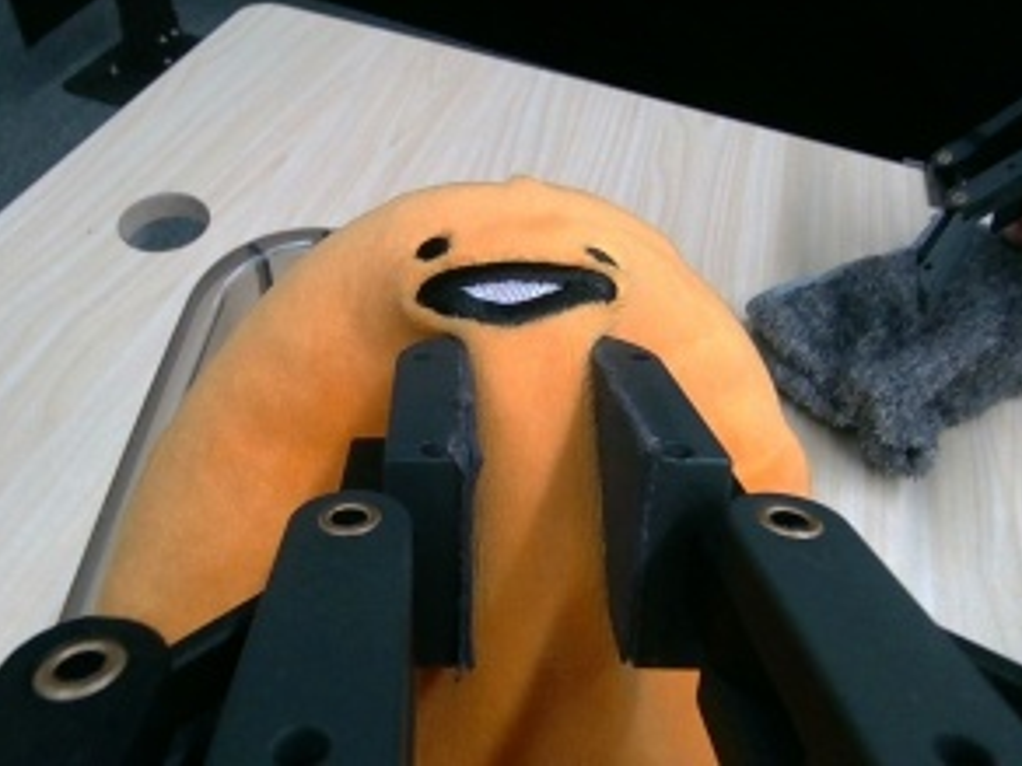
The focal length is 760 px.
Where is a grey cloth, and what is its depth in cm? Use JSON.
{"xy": [894, 365], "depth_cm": 32.9}
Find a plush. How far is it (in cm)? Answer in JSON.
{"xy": [512, 267], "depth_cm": 11.1}
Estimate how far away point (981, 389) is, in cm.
35.7
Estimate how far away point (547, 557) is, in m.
0.093
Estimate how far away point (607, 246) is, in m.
0.116
